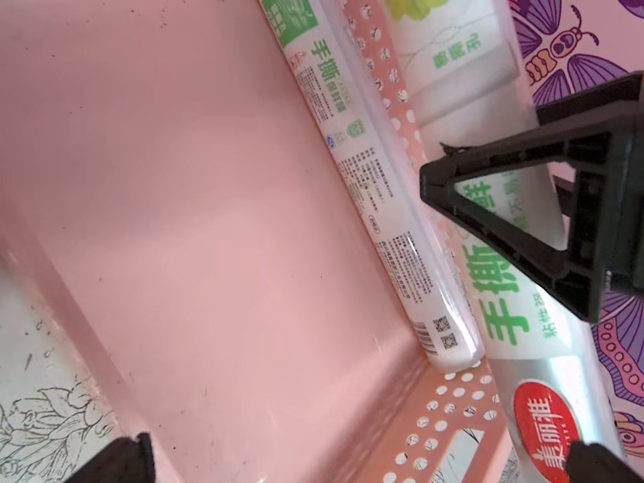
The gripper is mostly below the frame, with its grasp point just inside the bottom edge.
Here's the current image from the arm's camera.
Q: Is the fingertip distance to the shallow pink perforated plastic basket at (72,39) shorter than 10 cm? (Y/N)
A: N.
